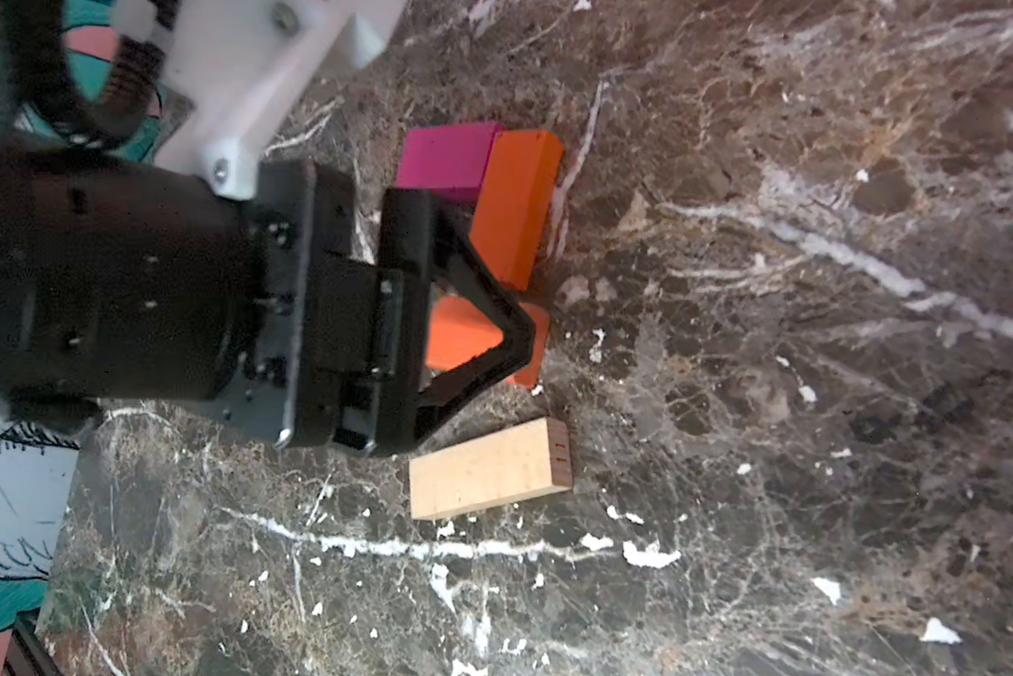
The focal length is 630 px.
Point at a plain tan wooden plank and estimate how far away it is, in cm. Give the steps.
Position in the image: (509, 466)
Edge pixels: (481, 437), (497, 505)
Size in pixels = √((497 - 481)² + (505 - 437)²) = 70 px
True size ≈ 2.6 cm
Depth = focal length · true size / size in pixels = 630 · 2.6 / 70 = 23.4 cm
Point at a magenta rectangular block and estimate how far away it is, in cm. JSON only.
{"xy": [447, 151], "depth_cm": 29.2}
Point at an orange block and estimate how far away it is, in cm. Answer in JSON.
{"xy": [528, 154], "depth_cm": 26.1}
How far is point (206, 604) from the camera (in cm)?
39.0
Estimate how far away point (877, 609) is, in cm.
17.5
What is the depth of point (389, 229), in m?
0.173
